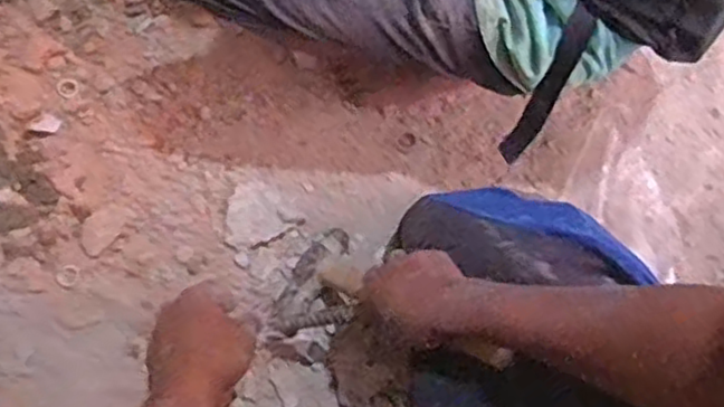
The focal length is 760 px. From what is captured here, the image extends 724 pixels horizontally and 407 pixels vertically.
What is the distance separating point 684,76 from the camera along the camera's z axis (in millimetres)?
978

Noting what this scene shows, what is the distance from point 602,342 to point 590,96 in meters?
0.528

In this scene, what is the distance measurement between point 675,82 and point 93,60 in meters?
0.756

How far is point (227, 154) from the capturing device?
0.939m

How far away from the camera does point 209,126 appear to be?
952 millimetres

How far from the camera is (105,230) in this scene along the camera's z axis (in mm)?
884

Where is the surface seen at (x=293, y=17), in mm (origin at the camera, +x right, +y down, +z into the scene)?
(-61, -170, 676)

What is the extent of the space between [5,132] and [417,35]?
0.530 m

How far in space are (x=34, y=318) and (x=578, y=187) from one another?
632mm

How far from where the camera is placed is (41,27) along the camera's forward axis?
3.182 feet

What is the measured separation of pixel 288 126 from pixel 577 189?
36.4cm

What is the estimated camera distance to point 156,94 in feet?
3.146

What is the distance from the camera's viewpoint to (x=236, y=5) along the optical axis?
665 mm

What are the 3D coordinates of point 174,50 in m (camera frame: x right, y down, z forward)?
(-0.242, -0.202, 0.986)

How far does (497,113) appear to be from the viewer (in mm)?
954

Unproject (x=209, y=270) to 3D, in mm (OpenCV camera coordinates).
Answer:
(-171, 71, 879)

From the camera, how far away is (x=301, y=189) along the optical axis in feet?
3.043
